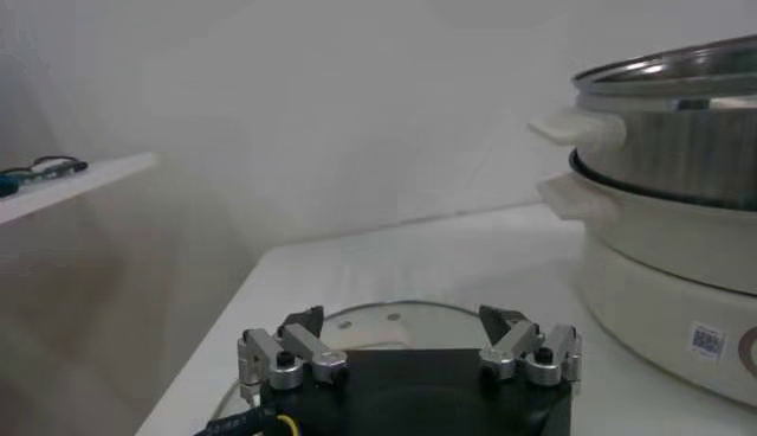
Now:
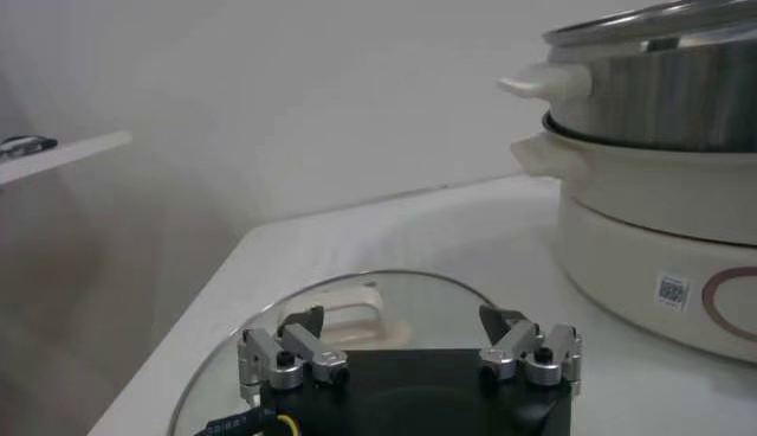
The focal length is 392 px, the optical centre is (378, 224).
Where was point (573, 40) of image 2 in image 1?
[607, 92]
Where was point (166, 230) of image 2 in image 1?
[183, 248]
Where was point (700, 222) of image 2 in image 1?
[737, 276]
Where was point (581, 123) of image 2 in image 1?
[613, 171]
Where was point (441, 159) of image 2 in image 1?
[459, 186]
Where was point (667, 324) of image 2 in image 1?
[700, 373]
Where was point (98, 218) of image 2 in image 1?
[118, 235]
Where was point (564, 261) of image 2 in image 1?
[589, 299]
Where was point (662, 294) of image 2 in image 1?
[696, 343]
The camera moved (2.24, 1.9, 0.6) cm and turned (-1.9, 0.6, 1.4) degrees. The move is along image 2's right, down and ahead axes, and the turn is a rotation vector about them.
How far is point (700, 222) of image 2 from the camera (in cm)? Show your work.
In image 1: (737, 276)
Lens distortion: small
Without the rotation = (737, 276) rotated by (1.9, -0.6, -1.4) degrees = (729, 254)
Shift in y = 254 - 222 = 32 px
Pixels from centre = 254 - 224 = 30 px
Depth = (focal length * move down - pixels from centre * move ahead) / shift = (392 * 1.9 - 30 * 0.6) / 32 = (744.8 - 18) / 32 = 726.8 / 32 = 22.7 cm
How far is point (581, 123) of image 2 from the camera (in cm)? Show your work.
In image 1: (613, 171)
Lens distortion: small
Without the rotation = (613, 171) rotated by (1.9, -0.6, -1.4) degrees = (607, 152)
Shift in y = 152 - 123 = 29 px
Pixels from centre = 152 - 224 = -72 px
Depth = (focal length * move down - pixels from centre * move ahead) / shift = (392 * 1.9 - (-72) * 0.6) / 29 = (744.8 - (-43.2)) / 29 = 788 / 29 = 27.2 cm
